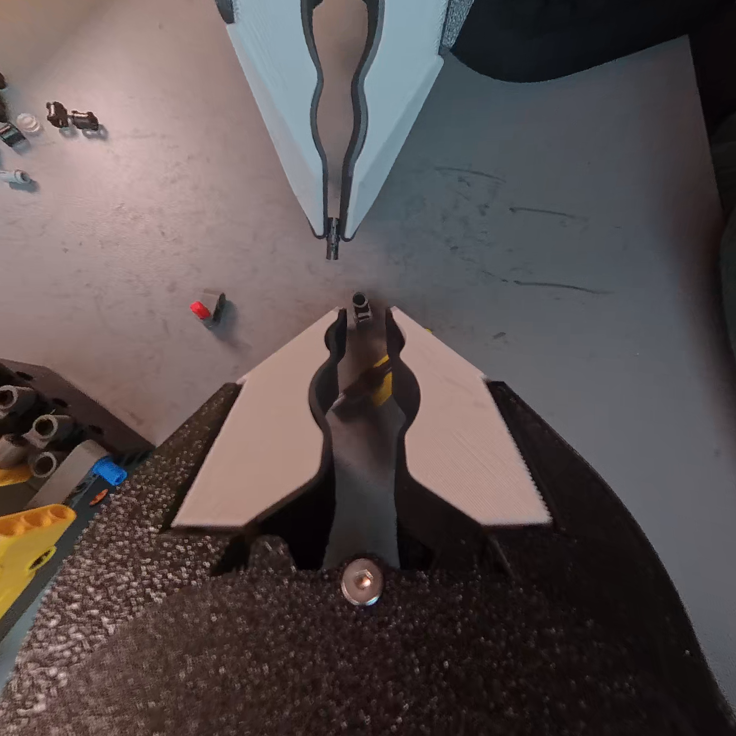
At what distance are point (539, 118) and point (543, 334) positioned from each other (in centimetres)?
11.3

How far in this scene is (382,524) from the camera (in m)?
0.146

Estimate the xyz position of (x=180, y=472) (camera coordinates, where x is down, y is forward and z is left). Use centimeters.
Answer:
(2.0, 7.4, 3.7)

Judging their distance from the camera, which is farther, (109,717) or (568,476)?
(568,476)

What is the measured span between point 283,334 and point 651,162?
0.201m

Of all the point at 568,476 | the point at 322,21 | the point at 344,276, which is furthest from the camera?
the point at 322,21

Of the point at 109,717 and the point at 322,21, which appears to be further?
the point at 322,21

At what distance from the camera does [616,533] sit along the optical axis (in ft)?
0.209

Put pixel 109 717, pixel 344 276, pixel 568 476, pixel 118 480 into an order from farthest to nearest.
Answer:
pixel 344 276, pixel 118 480, pixel 568 476, pixel 109 717

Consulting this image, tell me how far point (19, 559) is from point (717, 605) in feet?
0.768

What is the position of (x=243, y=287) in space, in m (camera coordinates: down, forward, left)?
(-0.036, 0.159, 0.055)

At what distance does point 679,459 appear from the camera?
0.505ft

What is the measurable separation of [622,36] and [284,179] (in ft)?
0.612

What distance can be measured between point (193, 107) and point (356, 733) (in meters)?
0.226

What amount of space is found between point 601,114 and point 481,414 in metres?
0.193

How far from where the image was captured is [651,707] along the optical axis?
0.141 ft

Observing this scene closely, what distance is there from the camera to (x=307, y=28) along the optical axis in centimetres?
9.8

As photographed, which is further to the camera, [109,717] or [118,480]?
[118,480]

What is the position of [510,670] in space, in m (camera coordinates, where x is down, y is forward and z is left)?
(0.036, 0.046, -0.017)

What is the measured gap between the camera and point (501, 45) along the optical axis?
167 mm

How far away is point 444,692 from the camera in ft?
0.145

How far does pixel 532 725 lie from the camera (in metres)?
0.042

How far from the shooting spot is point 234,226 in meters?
0.163
